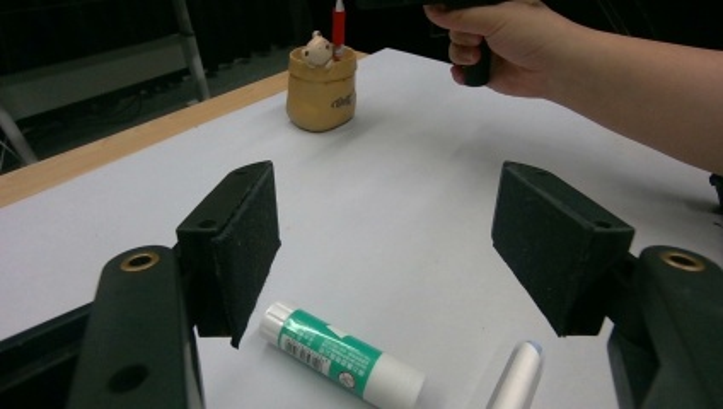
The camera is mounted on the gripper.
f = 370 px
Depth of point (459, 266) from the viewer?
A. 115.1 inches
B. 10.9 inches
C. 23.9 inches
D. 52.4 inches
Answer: B
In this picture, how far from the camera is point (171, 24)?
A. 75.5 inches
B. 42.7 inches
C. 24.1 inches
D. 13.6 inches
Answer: A
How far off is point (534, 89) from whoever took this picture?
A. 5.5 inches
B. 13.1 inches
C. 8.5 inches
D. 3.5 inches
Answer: B
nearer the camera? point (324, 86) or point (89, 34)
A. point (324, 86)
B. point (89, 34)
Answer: A
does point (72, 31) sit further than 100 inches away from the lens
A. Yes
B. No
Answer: B
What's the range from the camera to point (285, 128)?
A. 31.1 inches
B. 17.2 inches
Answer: B
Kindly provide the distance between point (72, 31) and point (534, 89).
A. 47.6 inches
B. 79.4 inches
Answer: B
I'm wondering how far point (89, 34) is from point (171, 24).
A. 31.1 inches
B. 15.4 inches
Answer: B
